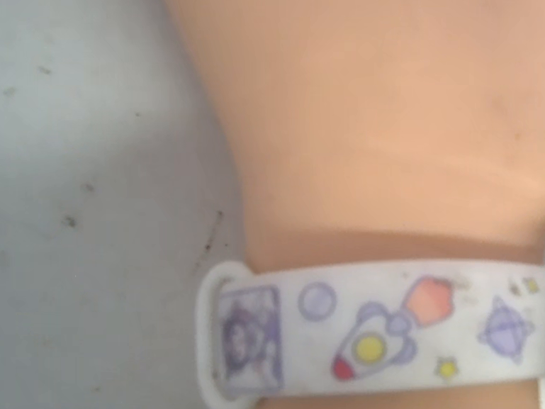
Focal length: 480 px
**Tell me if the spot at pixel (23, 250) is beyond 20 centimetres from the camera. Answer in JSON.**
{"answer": false}

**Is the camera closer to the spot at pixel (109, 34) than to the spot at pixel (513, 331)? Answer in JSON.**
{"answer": false}

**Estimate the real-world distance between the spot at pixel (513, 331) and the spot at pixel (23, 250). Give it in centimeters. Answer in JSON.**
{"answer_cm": 8.0}

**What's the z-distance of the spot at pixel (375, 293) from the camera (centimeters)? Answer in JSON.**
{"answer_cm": 5.6}

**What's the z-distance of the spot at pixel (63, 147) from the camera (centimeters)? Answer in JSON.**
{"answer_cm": 9.6}

